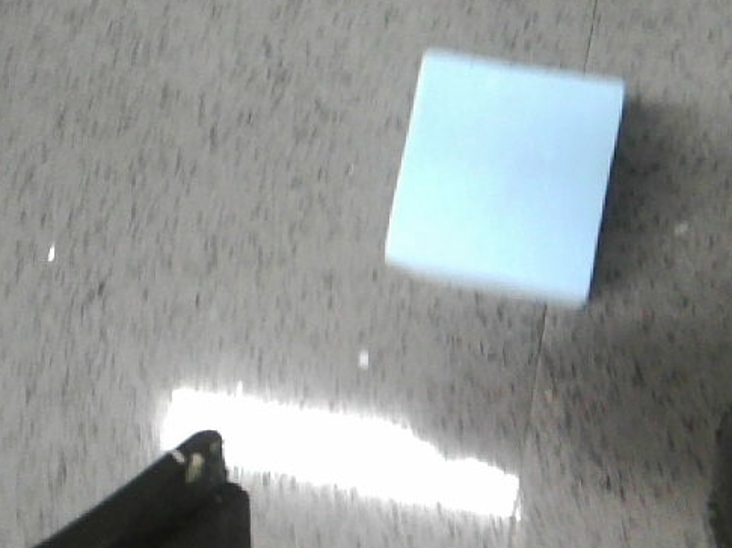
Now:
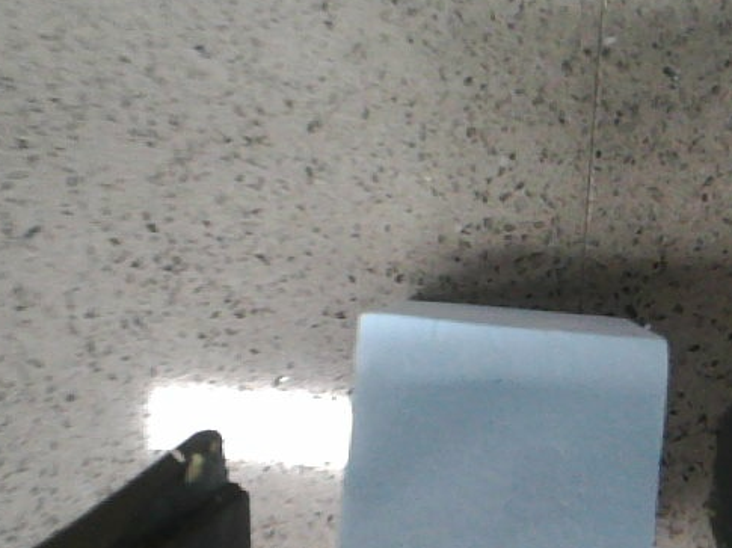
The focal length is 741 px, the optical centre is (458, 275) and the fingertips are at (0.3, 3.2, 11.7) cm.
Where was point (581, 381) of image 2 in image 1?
[565, 108]
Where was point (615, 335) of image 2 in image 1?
[589, 80]
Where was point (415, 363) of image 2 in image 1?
[455, 90]
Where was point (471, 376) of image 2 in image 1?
[492, 101]
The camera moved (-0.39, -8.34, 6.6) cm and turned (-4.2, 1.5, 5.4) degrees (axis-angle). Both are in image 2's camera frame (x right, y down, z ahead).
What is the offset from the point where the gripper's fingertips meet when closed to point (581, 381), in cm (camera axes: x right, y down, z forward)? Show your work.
Same point in image 1: (565, 108)
Lens distortion: small
With the camera's turn undone = (565, 108) rotated by (4.2, -1.5, -5.4) degrees = (528, 42)
Parallax in y = 42 - 381 = -339 px
Pixels from centre = 42 - 275 = -233 px
Depth = (focal length × move down - pixels from centre × move ahead) / parallax = (741 × (-8.34) - (-233) × 6.6) / (-339) = (-6179.94 - (-1537.8)) / (-339) = -4642.14 / (-339) = 13.7 cm
Right of the camera = (x - centre x) × depth / focal length = (581 - 458) × 13.7 / 741 = 2.3 cm
Down from the camera = (y - centre y) × depth / focal length = (381 - 275) × 13.7 / 741 = 2.0 cm
From the fingertips = (right, down, depth) - fingertips = (2.3, 2.0, 13.7) - (0.3, 3.2, 11.7) = (2.0, -1.2, 2.0) cm
Is that point where the fingertips would close? no
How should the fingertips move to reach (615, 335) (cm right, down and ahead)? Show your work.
Same point in image 1: (589, 80)
Lens distortion: small
With the camera's turn undone = (589, 80) rotated by (4.2, -1.5, -5.4) degrees = (550, 11)
Parallax in y = 11 - 335 = -324 px
Pixels from centre = 11 - 275 = -264 px
Depth = (focal length × move down - pixels from centre × move ahead) / parallax = (741 × (-8.34) - (-264) × 6.6) / (-324) = (-6179.94 - (-1742.4)) / (-324) = -4437.54 / (-324) = 13.7 cm
Right of the camera = (x - centre x) × depth / focal length = (615 - 458) × 13.7 / 741 = 2.9 cm
Down from the camera = (y - centre y) × depth / focal length = (335 - 275) × 13.7 / 741 = 1.1 cm
From the fingertips = (right, down, depth) - fingertips = (2.9, 1.1, 13.7) - (0.3, 3.2, 11.7) = (2.6, -2.1, 2.0) cm
Is that point where the fingertips would close? no
